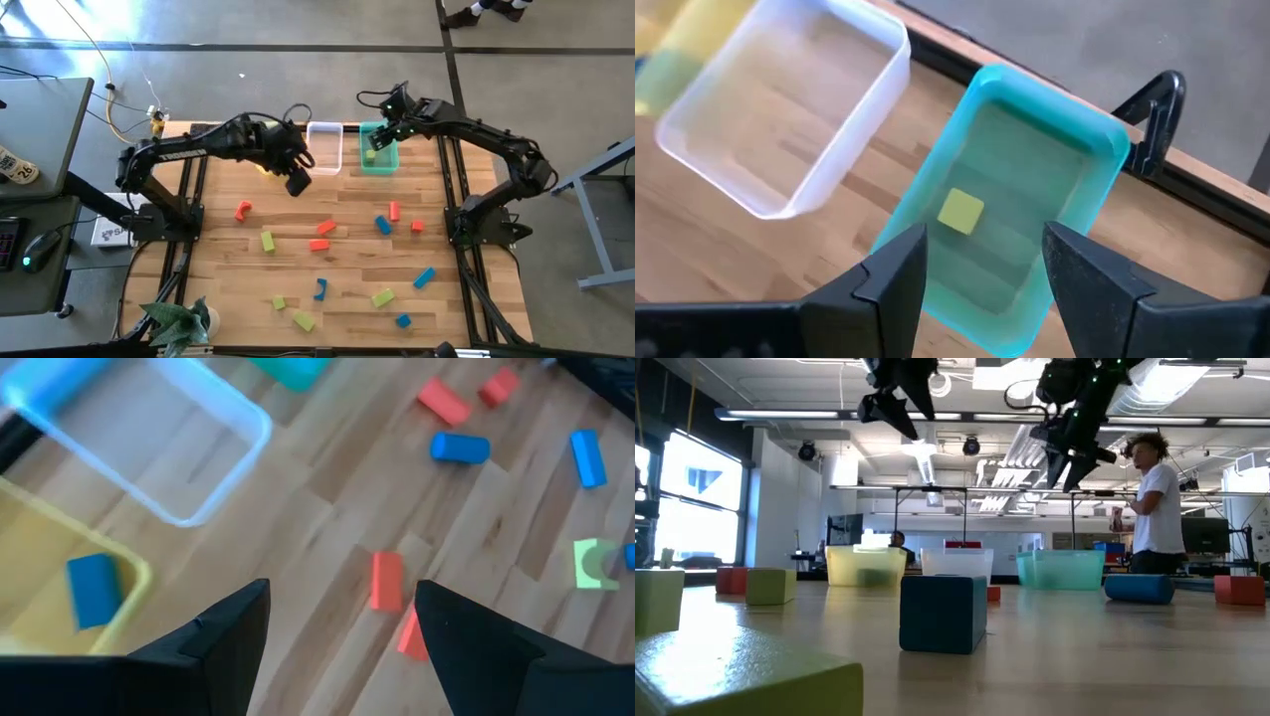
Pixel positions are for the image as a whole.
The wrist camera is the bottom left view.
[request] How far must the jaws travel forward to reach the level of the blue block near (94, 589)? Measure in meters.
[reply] 0.143 m
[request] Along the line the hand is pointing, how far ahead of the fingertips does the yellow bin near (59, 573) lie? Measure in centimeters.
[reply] 16.7 cm
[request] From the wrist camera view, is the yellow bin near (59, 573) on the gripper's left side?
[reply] yes
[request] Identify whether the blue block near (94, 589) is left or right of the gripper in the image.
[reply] left
